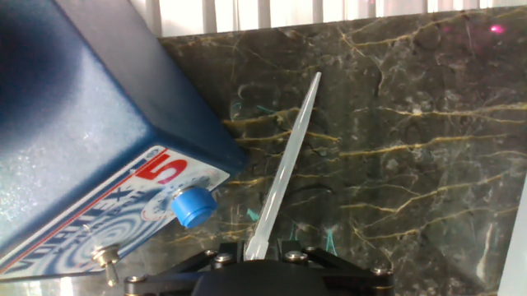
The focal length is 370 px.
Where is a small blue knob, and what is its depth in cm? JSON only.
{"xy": [193, 205], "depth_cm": 20.4}
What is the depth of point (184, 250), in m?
0.289
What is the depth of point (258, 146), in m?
0.281
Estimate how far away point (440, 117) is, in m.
0.280
